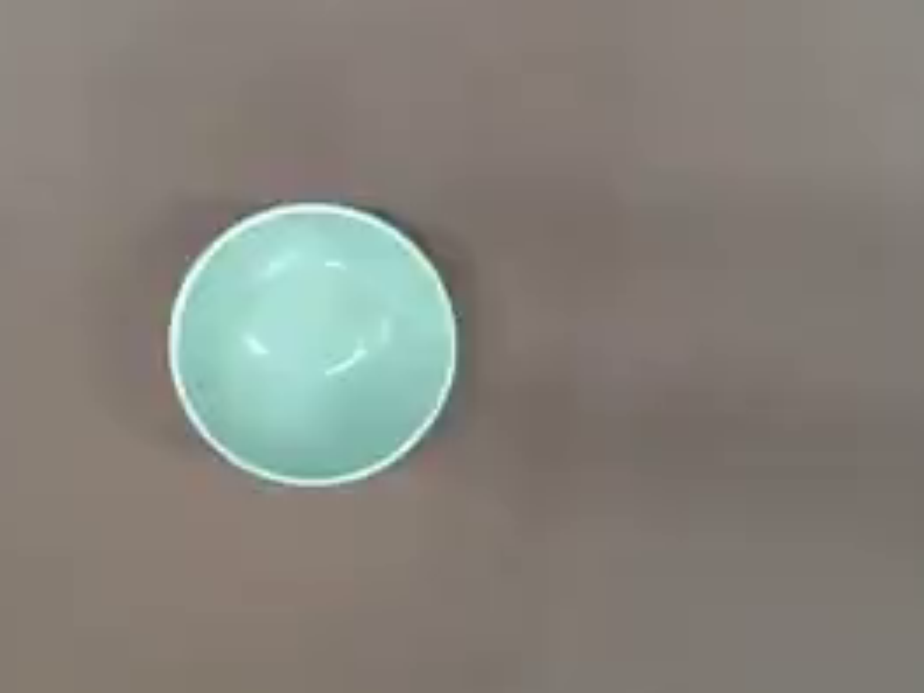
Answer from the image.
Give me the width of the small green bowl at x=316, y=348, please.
12.4 cm.

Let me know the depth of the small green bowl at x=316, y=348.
60.8 cm.

